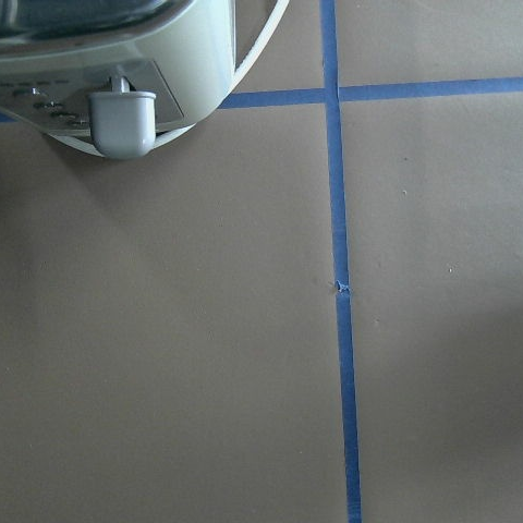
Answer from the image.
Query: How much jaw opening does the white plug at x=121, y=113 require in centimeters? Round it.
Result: 3
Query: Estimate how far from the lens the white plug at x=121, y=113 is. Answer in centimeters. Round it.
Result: 21
